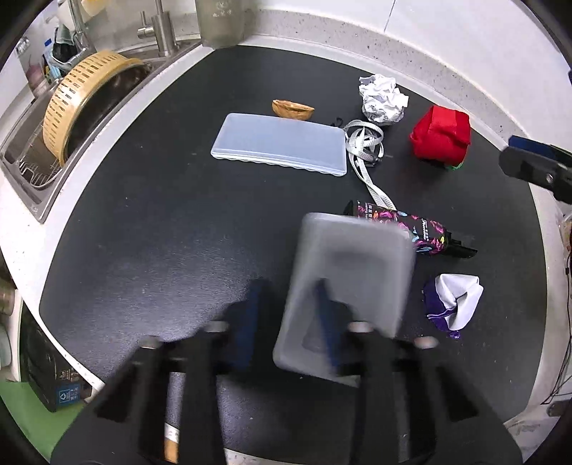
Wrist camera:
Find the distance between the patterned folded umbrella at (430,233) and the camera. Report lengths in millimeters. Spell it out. One hundred thirty-one millimetres.
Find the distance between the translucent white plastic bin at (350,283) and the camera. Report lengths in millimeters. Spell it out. One hundred ten millimetres.
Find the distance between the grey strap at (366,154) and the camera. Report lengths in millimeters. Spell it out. One hundred sixty-five millimetres.
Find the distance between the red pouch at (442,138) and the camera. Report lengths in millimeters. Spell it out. One hundred forty-nine millimetres.
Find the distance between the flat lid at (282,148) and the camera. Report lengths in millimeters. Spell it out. One hundred sixty-two millimetres.
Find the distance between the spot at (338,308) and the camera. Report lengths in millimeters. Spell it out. Ninety-three millimetres.
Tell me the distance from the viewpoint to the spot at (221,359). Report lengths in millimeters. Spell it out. Sixty-five millimetres.
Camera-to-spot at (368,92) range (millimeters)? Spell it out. One hundred sixty-six millimetres.
